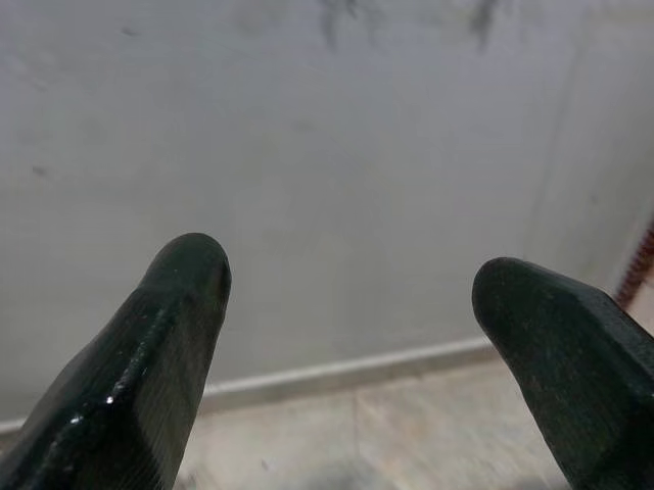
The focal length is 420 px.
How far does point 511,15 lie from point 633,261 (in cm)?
67.3

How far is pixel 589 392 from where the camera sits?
0.212 ft

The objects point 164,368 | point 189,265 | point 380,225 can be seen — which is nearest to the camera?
point 164,368

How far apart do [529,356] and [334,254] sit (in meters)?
0.748

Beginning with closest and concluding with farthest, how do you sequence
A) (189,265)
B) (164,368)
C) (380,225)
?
(164,368) < (189,265) < (380,225)

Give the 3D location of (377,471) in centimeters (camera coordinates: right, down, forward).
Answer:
(11.4, 49.2, 89.6)

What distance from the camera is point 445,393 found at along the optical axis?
1034 millimetres

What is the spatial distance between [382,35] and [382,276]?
460 millimetres

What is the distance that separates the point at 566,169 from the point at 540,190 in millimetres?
64

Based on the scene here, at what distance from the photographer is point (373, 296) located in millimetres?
898

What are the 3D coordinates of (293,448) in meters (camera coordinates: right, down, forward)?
(-0.072, 0.468, 0.948)

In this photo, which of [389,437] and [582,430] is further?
[389,437]

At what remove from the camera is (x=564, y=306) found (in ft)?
0.242

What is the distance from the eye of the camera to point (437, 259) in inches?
34.45

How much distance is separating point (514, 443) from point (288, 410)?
52.7cm

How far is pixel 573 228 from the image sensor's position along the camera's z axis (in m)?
0.891

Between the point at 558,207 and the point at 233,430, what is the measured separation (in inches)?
35.15

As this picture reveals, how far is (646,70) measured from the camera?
0.763m

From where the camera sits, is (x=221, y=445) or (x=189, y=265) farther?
(x=221, y=445)

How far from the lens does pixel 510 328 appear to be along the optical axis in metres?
0.089

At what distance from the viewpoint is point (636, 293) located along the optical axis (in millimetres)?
1003

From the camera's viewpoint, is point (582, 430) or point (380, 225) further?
point (380, 225)

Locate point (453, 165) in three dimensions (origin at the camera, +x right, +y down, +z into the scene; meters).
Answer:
(0.242, -0.150, 0.783)
